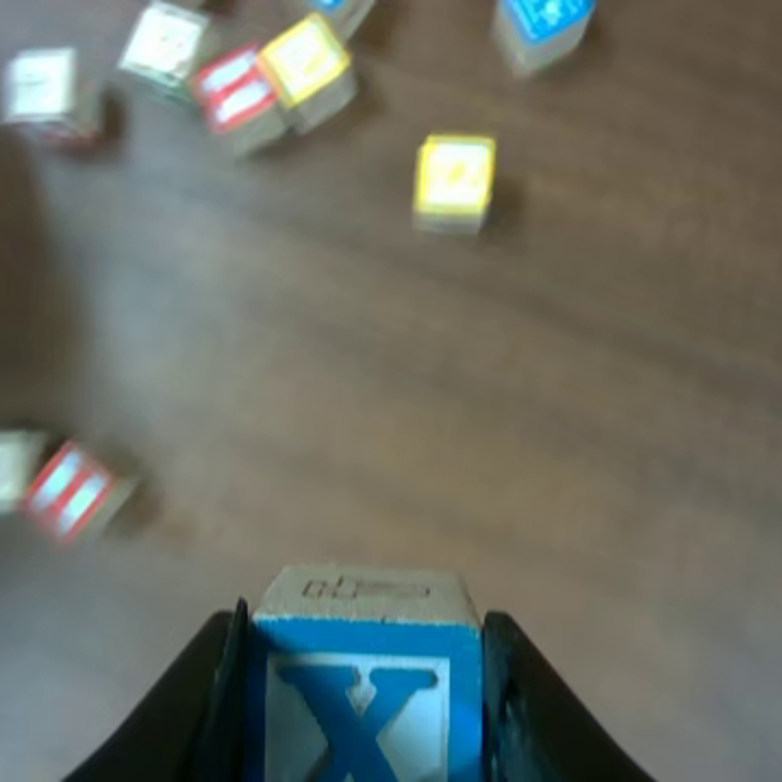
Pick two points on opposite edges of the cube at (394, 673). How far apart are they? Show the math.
Actual size ≈ 2.7 cm
Edge pixels: (248, 673), (481, 673)
Size in pixels = 481 - 248 = 233 px
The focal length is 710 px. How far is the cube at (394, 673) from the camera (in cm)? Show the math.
Depth = focal length × actual size / size in pixels = 710 × 2.7 / 233 = 8.2 cm
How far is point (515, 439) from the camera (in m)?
0.304
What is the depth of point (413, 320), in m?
0.310
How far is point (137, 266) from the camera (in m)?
0.321
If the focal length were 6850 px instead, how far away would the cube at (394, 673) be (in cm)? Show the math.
Depth = focal length × actual size / size in pixels = 6850 × 2.7 / 233 = 79.4 cm
